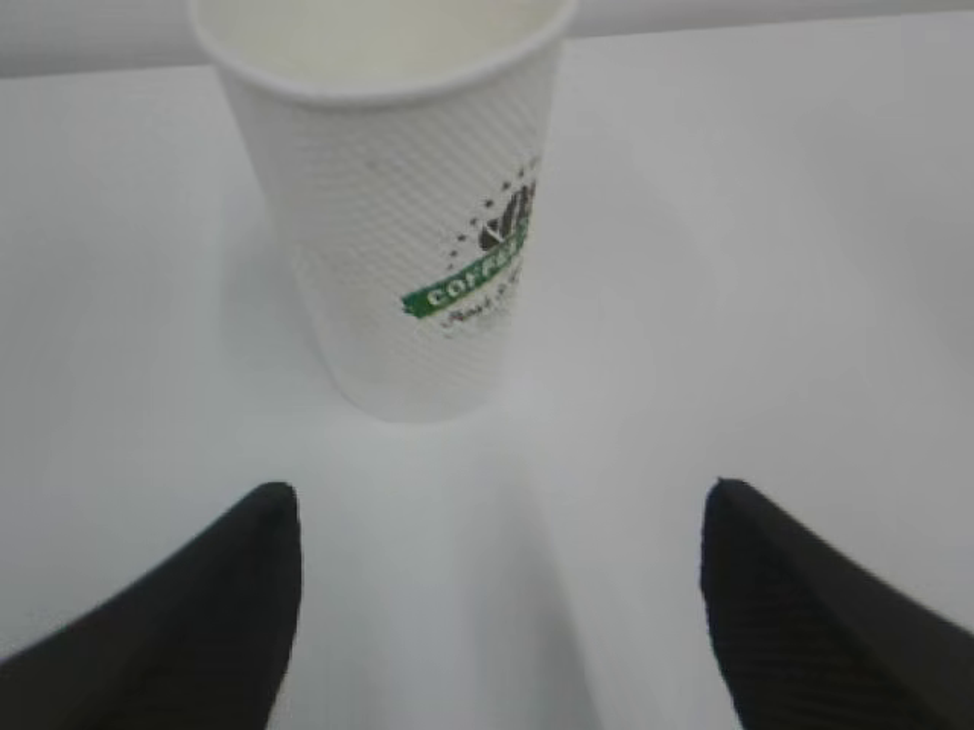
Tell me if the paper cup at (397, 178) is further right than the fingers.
no
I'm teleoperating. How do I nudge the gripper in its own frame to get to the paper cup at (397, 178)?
left by 2.0 cm, up by 5.0 cm, forward by 4.9 cm
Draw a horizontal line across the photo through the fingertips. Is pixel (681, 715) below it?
yes
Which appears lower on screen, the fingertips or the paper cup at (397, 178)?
the fingertips
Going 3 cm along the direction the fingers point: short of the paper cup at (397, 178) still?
yes
